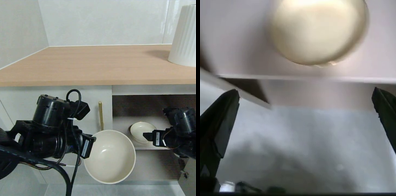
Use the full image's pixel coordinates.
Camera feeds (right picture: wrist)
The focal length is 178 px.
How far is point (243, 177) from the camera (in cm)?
67.1
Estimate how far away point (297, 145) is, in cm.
61.8
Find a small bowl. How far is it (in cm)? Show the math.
Position in the image: (319, 30)
Edge pixels: (272, 33), (365, 33)
Size in pixels = 365 - 272 = 93 px
True size: about 14.3 cm
Depth = focal length * true size / size in pixels = 178 * 14.3 / 93 = 27.4 cm
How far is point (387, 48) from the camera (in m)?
0.261
